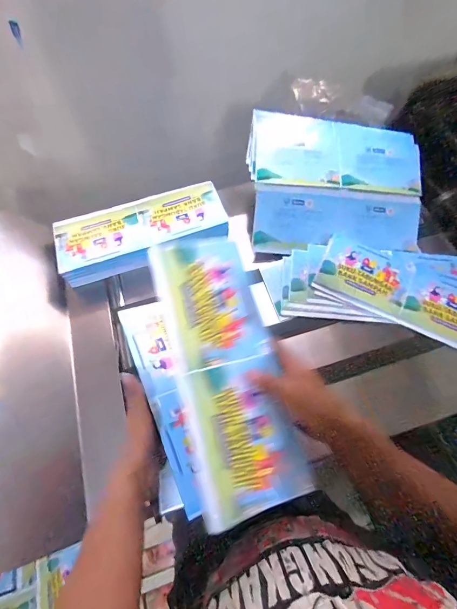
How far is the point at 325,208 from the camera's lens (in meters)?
0.589

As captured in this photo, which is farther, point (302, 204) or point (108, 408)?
point (302, 204)

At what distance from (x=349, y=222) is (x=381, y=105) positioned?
0.249 metres

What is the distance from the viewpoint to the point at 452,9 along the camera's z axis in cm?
58.3

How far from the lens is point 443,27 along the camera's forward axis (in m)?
0.610

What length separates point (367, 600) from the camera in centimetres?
25.1

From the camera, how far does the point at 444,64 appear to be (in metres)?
0.610

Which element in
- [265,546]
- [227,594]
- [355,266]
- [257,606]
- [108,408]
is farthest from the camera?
[355,266]

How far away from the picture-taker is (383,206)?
23.38 inches

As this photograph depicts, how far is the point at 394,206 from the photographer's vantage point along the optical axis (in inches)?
23.35

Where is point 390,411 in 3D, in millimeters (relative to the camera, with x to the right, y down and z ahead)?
(302, 199, 590)

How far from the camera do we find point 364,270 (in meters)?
0.573

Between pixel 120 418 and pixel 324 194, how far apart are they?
0.527m

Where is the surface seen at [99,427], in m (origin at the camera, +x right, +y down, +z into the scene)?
(-0.205, 0.194, 0.502)

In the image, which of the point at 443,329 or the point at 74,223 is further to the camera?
the point at 74,223

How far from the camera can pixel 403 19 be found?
2.189 ft

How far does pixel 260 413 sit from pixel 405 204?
0.491 metres

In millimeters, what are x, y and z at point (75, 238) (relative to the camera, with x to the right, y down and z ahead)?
(-279, -120, 580)

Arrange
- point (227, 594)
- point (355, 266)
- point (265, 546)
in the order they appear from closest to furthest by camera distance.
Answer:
point (227, 594)
point (265, 546)
point (355, 266)

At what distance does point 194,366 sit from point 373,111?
62.4cm

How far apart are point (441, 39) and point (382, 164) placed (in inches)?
11.24

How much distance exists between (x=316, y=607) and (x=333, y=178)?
1.947ft
